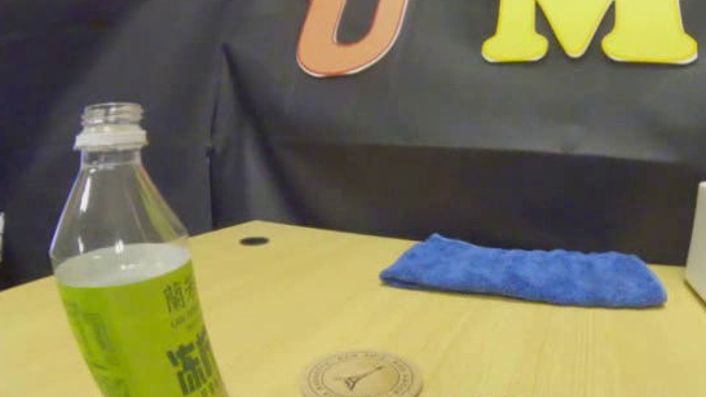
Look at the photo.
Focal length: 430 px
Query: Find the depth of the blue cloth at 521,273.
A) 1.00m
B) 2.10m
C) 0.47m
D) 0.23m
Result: C
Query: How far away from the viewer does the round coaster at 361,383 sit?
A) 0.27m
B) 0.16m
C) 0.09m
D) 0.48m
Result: A
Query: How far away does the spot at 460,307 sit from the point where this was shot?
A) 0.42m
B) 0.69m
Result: A
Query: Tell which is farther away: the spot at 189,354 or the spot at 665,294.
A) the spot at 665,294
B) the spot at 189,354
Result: A
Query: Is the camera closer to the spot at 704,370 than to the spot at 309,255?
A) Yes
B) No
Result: A
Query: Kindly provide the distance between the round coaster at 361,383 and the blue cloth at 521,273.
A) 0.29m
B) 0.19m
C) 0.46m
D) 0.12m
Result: A
